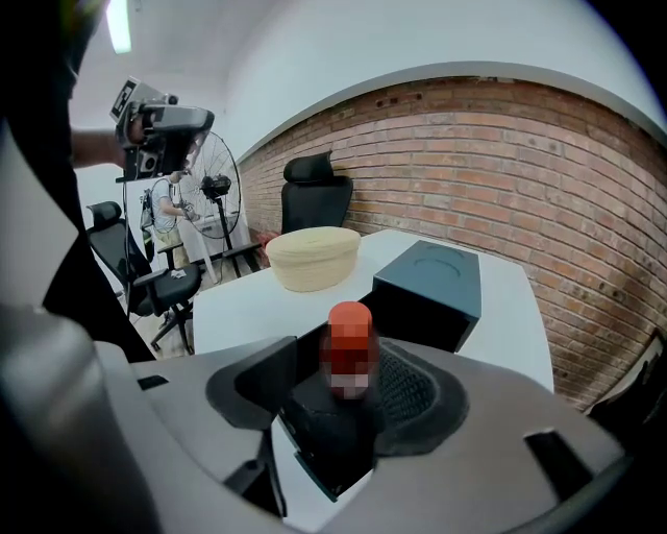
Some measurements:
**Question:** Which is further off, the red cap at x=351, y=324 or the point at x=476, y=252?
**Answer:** The point at x=476, y=252

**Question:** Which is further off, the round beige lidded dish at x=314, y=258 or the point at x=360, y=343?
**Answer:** The round beige lidded dish at x=314, y=258

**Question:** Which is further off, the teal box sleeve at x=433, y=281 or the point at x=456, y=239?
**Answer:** The point at x=456, y=239

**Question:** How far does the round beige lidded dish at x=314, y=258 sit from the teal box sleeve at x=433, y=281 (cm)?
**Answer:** Approx. 20 centimetres

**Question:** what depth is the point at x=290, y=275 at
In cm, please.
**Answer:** Approx. 30 centimetres

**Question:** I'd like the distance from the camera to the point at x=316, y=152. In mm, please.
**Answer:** Approx. 942 millimetres

